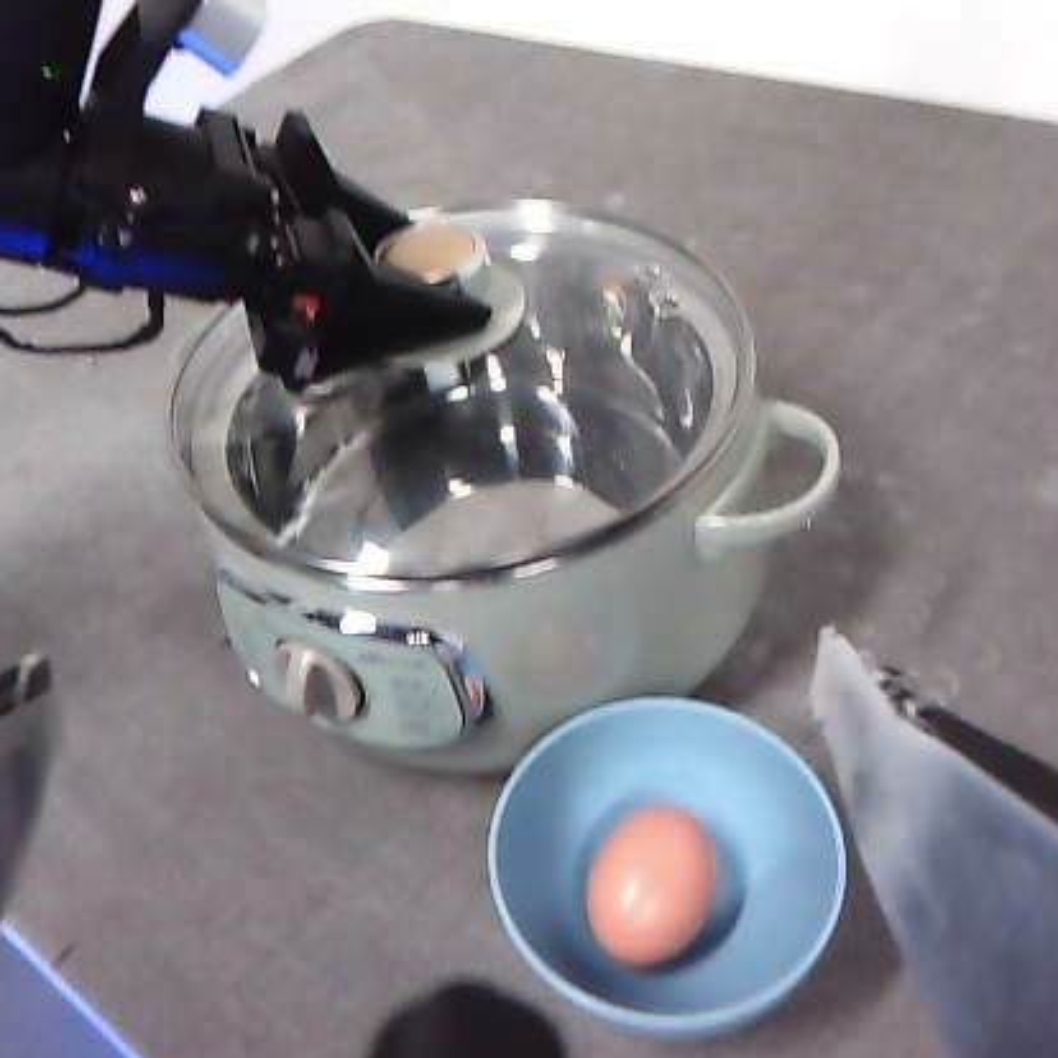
- How wide is the egg @ (650, 880) from the gripper's point of view (m)?
= 0.044
- Need the farther of the lid @ (586, 394) and the blue plate @ (532, 880) from the camera.
= lid
- what is distance of the egg @ (650, 880) to the camera
I need it in m.
= 0.404
- What depth does the camera see the steamer @ (635, 599) at (m)?
= 0.418
